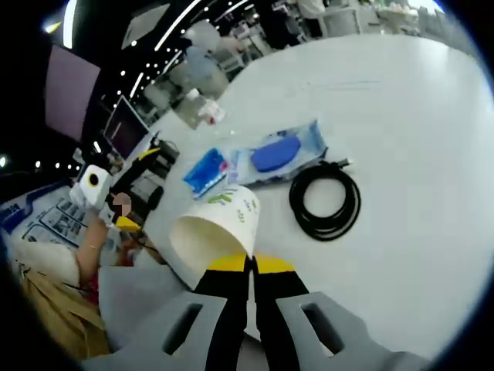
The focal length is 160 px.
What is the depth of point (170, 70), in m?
3.619
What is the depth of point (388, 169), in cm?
17.9
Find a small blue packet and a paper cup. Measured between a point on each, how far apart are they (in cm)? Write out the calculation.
Small blue packet: pixel (208, 171), depth: about 40.9 cm
Paper cup: pixel (220, 219), depth: about 10.7 cm
Offset in the image plane: about 10.0 cm
Depth offset = 40.9 - 10.7 = 30.2 cm
Total distance = sqrt(offset in the image plane^2 + depth offset^2) = sqrt(10.0^2 + 30.2^2) = 31.8 cm
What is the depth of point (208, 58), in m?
2.238
